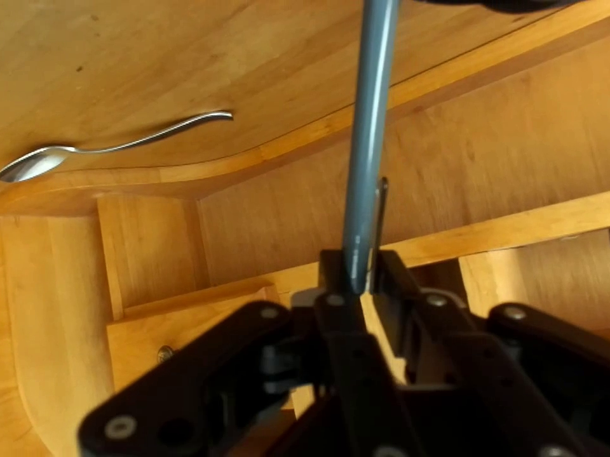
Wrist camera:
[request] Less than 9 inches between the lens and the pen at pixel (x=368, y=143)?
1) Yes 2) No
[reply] 1) Yes
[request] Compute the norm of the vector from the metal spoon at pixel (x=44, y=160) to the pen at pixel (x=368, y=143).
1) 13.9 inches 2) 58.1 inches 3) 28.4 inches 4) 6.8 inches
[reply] 1) 13.9 inches
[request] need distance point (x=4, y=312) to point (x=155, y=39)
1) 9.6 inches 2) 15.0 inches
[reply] 2) 15.0 inches
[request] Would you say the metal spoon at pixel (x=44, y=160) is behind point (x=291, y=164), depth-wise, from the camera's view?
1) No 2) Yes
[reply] 1) No
